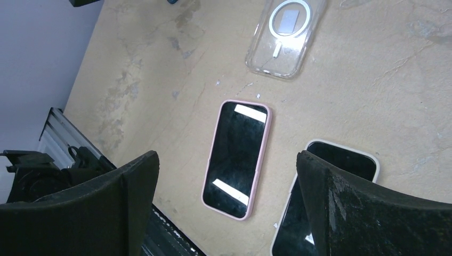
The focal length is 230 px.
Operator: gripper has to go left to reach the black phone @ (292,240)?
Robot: no
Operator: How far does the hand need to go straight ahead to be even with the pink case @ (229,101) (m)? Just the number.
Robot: 0.149
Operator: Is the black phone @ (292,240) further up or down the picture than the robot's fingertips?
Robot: down
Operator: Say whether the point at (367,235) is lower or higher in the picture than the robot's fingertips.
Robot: lower
